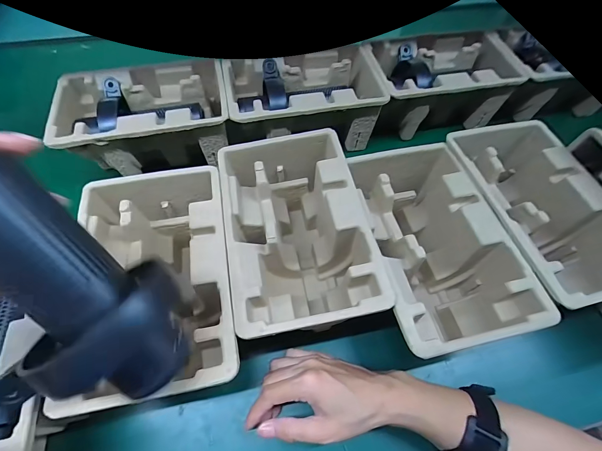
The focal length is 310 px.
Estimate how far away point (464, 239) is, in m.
0.307
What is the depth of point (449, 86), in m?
0.468
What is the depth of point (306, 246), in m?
0.314
